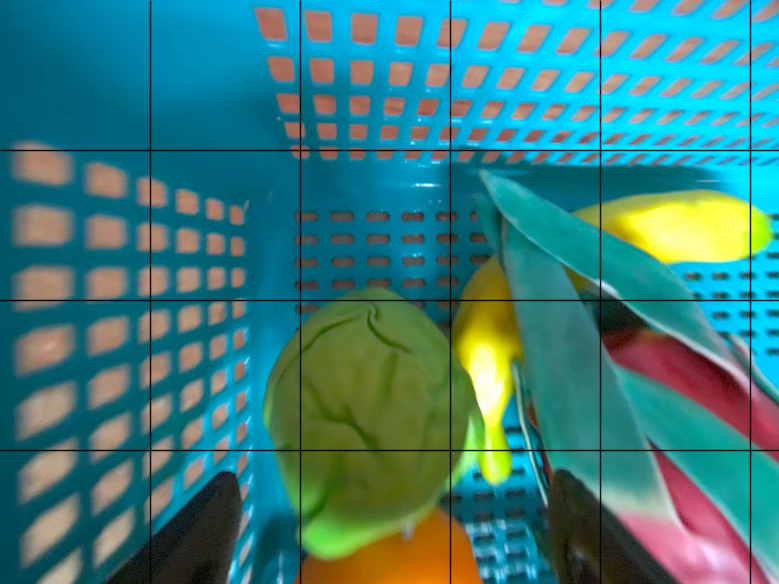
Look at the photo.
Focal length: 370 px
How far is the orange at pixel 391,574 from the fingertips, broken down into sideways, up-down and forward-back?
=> 1 mm right, 40 mm down, 3 mm forward
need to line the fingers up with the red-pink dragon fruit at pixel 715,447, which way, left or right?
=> right
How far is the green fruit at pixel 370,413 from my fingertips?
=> 19 mm
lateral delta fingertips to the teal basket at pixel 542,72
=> 44 mm right
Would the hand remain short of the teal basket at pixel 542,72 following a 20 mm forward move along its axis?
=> yes
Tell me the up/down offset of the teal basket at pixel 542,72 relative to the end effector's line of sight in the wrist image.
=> 89 mm up
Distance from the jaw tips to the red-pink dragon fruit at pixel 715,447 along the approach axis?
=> 6 mm
